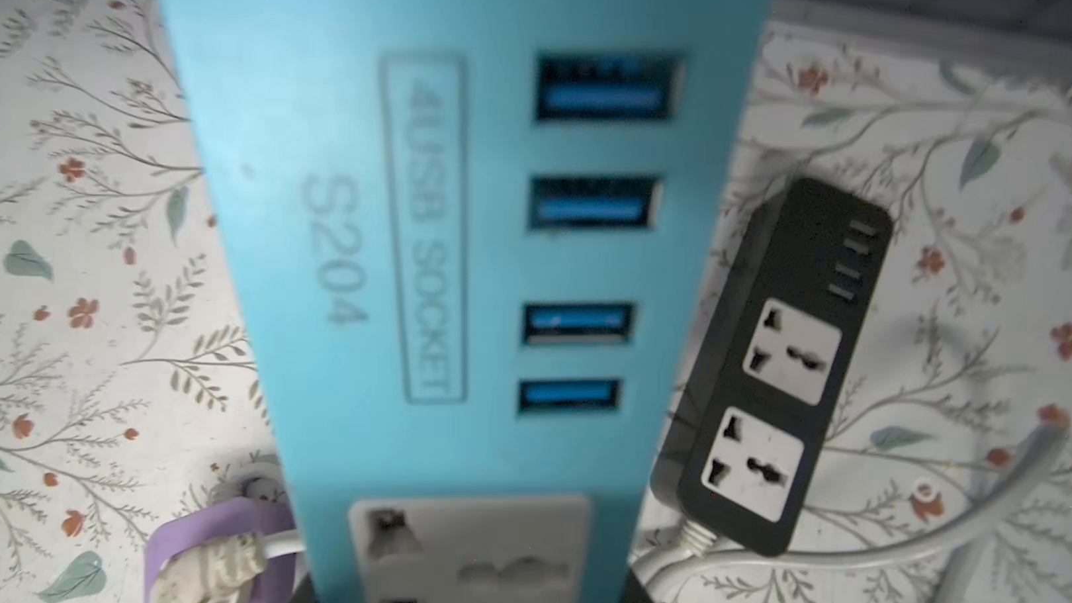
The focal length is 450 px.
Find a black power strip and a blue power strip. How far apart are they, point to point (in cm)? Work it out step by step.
Black power strip: pixel (742, 446), depth ≈ 18.9 cm
Blue power strip: pixel (464, 104), depth ≈ 3.9 cm
Offset in the image plane ≈ 13.2 cm
Depth offset = 18.9 - 3.9 = 15.0 cm
Straight-line distance = √(offset in the image plane² + depth offset²) = √(13.2² + 15.0²) = 20.0 cm
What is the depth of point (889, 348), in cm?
22.2
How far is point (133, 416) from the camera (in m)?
0.229
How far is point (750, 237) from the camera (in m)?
0.226
